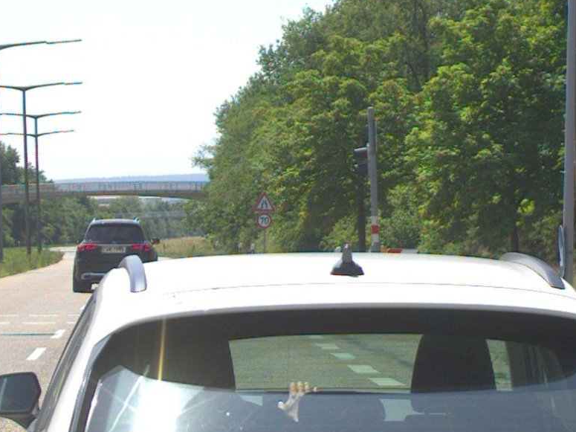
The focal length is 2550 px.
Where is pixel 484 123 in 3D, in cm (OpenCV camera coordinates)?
(497, -234, 6491)

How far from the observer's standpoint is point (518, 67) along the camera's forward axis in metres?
64.8

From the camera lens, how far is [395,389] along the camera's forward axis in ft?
16.8

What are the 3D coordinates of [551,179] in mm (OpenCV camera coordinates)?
(6615, -914, 64229)

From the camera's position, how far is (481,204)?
6510 cm

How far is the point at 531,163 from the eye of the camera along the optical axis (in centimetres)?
6377

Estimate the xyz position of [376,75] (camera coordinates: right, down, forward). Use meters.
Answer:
(2.55, -3.99, 73.33)

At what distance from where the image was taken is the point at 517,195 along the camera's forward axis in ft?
222

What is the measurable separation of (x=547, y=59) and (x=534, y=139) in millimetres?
2052

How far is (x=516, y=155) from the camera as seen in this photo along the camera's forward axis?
63.6 metres

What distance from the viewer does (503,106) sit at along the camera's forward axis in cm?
6678

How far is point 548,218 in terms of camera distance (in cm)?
6405

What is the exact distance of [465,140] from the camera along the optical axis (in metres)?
64.6
